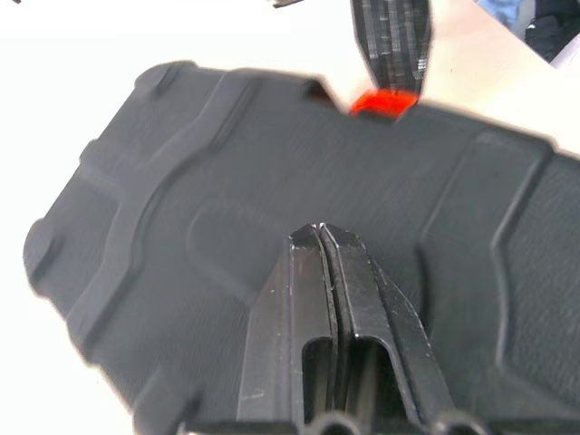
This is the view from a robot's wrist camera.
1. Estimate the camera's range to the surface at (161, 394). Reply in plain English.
I'd estimate 11.2 centimetres.
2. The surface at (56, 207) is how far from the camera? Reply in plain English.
The surface at (56, 207) sits about 17.5 centimetres away.
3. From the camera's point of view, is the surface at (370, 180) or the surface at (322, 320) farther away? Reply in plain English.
The surface at (370, 180), it's more distant.
